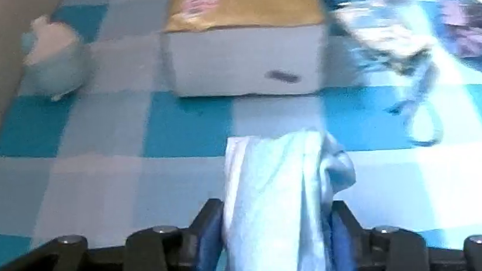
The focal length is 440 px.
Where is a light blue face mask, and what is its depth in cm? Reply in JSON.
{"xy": [283, 211], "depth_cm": 12.6}
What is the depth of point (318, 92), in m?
0.291
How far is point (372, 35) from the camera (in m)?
0.309
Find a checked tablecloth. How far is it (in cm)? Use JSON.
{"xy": [107, 135], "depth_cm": 25.8}
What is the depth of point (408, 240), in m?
0.095
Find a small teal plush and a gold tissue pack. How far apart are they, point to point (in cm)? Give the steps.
Small teal plush: at (58, 59), depth ≈ 25.5 cm
Gold tissue pack: at (245, 7), depth ≈ 25.1 cm
Gap in the image plane ≈ 12.5 cm
Depth gap = 25.5 - 25.1 = 0.4 cm
Total distance = √(gap in the image plane² + depth gap²) = √(12.5² + 0.4²) = 12.5 cm
